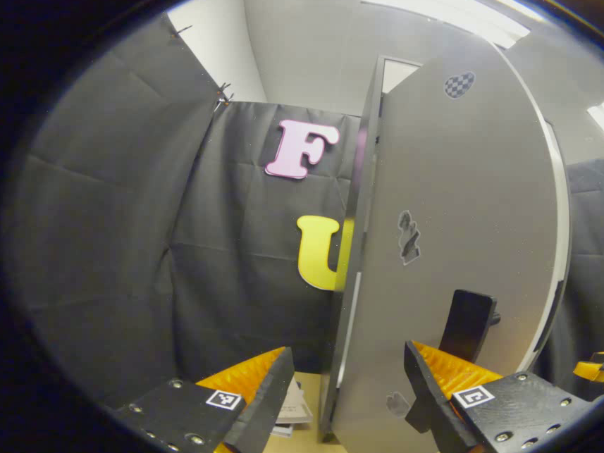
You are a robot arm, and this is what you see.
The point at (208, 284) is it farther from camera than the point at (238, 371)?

yes

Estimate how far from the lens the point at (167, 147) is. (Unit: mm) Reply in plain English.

Maybe 779 mm.

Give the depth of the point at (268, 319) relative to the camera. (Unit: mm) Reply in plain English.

Roughly 896 mm.

